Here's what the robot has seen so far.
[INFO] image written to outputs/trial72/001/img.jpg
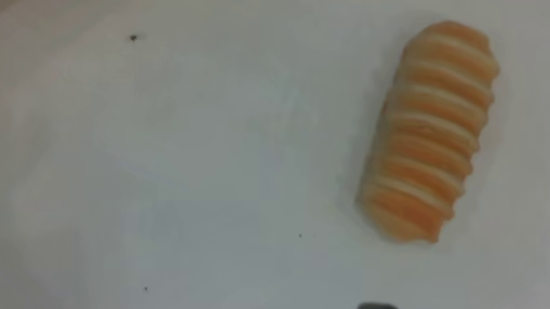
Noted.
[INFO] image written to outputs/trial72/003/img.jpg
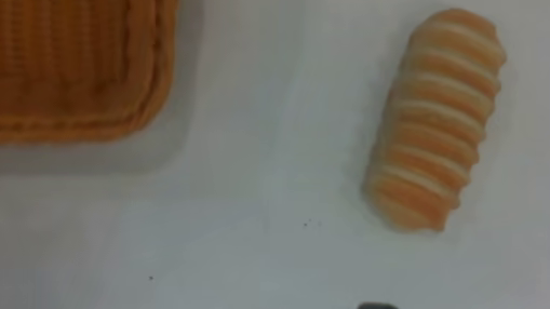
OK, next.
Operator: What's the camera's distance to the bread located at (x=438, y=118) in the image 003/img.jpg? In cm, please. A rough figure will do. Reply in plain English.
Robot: Roughly 39 cm.
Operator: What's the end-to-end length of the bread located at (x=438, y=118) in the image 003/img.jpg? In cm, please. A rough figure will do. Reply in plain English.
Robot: About 15 cm, I think.
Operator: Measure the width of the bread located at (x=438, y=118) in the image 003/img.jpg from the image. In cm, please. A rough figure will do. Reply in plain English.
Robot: It's about 6 cm across.
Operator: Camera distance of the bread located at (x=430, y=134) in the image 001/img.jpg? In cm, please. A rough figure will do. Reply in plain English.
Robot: About 40 cm.
